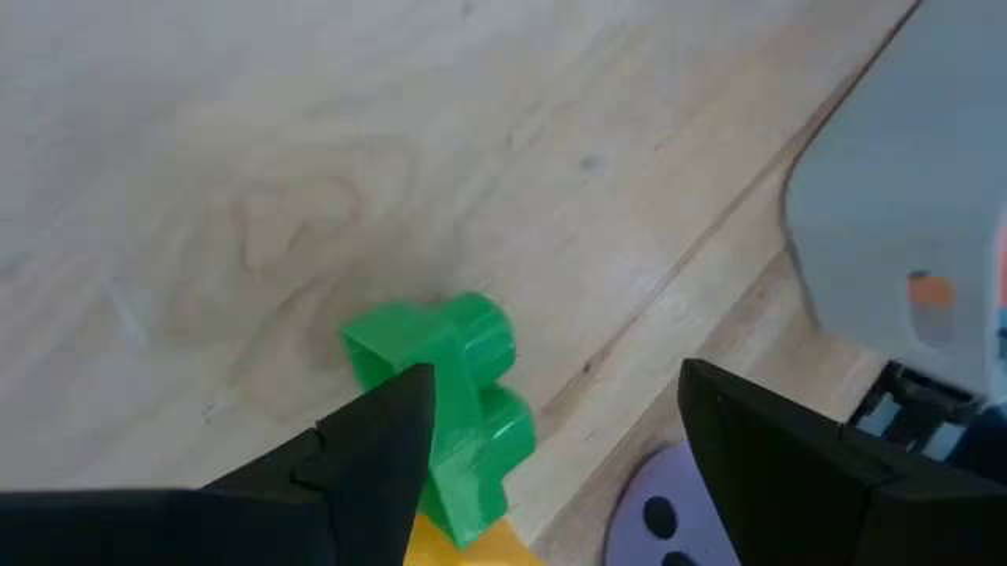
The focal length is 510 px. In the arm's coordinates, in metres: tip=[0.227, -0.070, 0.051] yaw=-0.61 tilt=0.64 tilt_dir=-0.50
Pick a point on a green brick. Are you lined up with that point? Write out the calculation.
Green brick: pixel (449, 401)
Going straight down, the gripper lands at: (488, 341)
Error right in the image: about -0.014 m
Error up in the image: about -0.011 m
Image right, in the arm's axes = (cos(yaw), sin(yaw)) = (cos(-0.61), sin(-0.61)) = (0.820, -0.573)
Image up, in the arm's axes = (-sin(yaw), cos(yaw)) = (0.573, 0.820)
Move = error right * image right + error up * image up = -0.014 * (0.820, -0.573) + (-0.011) * (0.573, 0.820) = (-0.018, -0.001) m
Target = tip + move = (0.227, -0.070) + (-0.018, -0.001) = (0.209, -0.071) m
Length of the move = sqrt((-0.018)^2 + (-0.001)^2) = 0.018 m
Lined up (within 0.02 m)? 0.018 < 0.02, so yes
